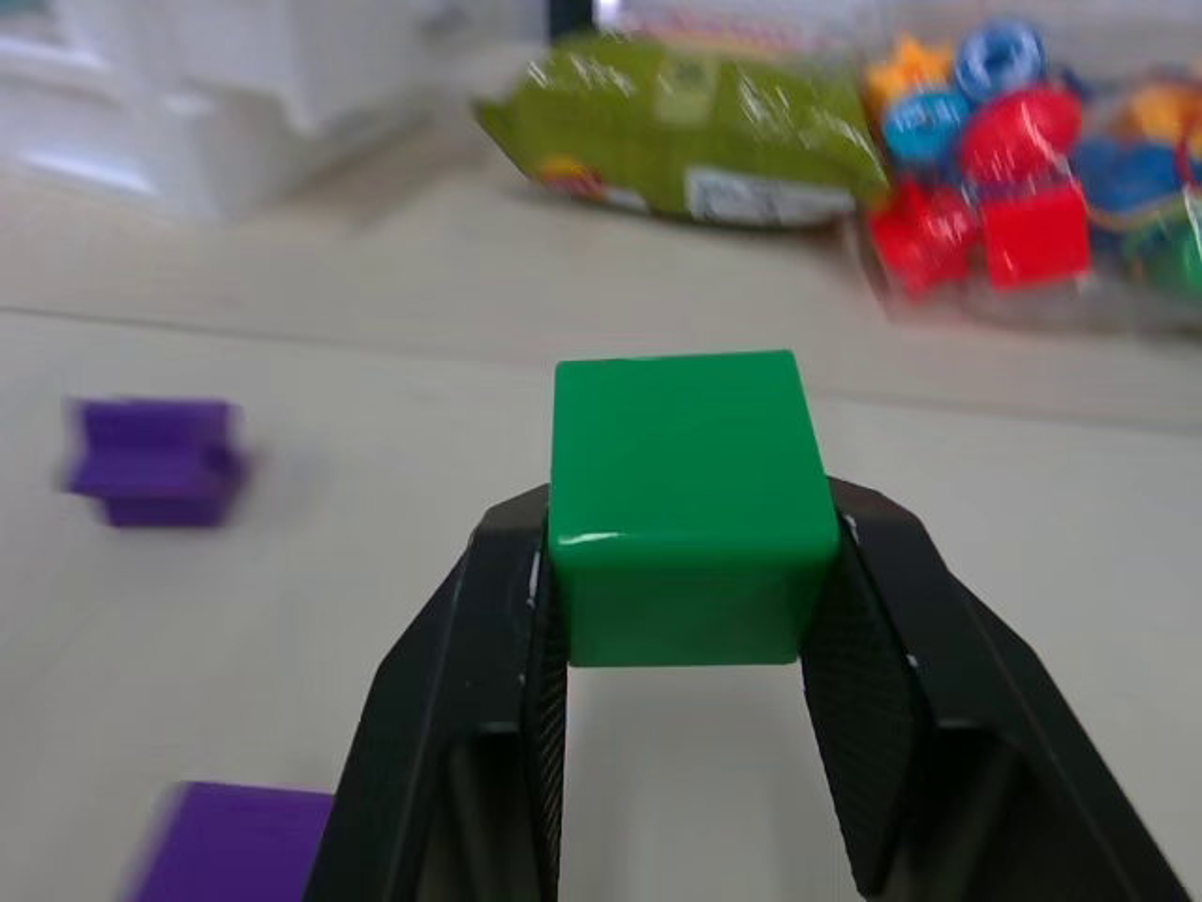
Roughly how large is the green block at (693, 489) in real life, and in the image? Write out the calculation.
Physical span ≈ 3.7 cm
Opposite edges: (691, 355), (697, 663)
Span in the image = √((697 - 691)² + (663 - 355)²) = 308 px
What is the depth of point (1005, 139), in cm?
29.7
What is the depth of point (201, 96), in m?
0.34
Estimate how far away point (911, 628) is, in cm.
6.2
